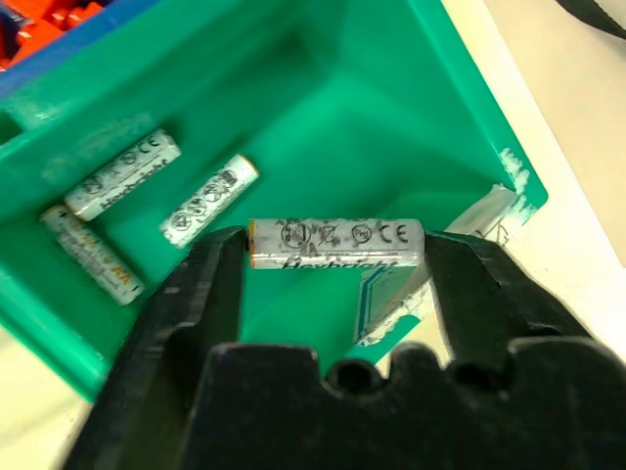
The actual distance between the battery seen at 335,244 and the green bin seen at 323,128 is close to ten centimetres.
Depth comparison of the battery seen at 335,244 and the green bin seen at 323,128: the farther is the green bin.
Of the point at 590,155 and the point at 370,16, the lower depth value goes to the point at 370,16.
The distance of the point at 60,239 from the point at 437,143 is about fifteen centimetres.
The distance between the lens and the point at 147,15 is ten centimetres.
